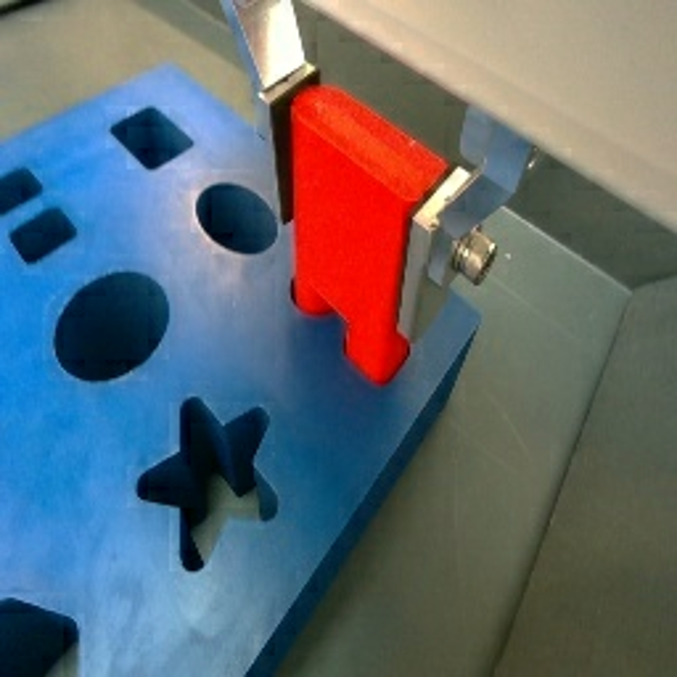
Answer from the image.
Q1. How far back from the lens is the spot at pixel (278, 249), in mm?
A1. 192 mm

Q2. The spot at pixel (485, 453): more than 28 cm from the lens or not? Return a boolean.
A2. False

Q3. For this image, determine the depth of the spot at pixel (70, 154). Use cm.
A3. 21.3 cm

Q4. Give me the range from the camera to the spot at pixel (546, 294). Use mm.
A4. 263 mm

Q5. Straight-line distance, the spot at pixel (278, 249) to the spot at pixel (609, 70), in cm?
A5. 14.7 cm

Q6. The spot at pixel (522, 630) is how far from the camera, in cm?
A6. 15.8 cm

